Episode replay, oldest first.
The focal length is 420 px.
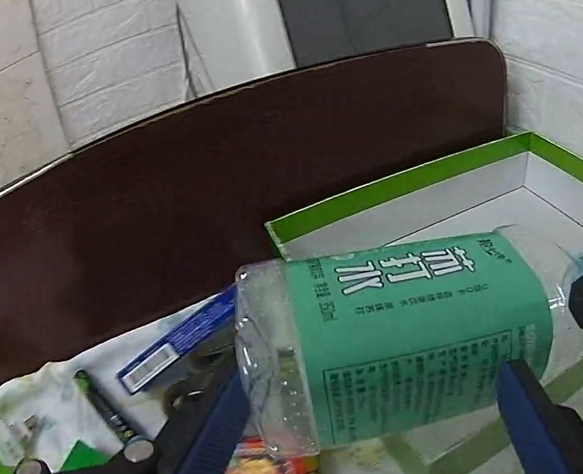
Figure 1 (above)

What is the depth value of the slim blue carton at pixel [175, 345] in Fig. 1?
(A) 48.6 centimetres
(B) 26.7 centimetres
(B)

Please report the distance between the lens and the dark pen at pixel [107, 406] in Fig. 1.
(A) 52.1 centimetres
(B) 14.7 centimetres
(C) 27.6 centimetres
(C)

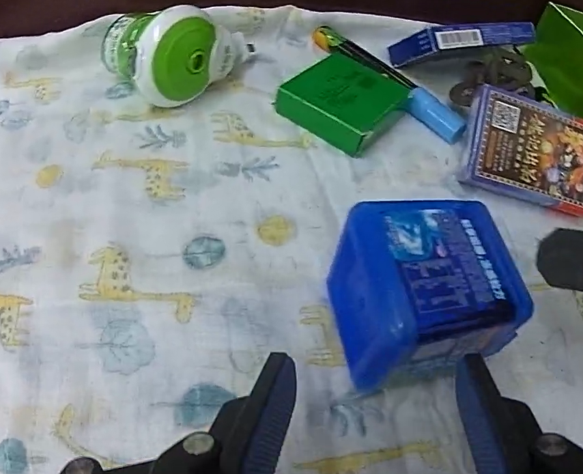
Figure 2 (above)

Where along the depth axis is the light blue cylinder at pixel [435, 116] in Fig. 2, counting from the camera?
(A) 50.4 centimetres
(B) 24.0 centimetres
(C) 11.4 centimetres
(B)

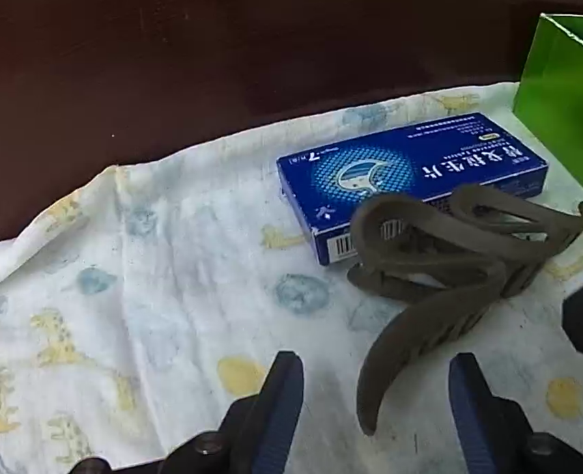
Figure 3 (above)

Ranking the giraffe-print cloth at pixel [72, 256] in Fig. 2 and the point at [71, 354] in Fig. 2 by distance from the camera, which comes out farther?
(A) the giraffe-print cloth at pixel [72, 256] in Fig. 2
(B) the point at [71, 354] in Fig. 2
(A)

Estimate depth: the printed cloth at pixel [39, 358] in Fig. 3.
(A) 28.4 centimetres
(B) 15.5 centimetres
(B)

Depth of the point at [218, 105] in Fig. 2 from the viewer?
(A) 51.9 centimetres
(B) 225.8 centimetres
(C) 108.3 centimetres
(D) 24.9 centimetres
(D)

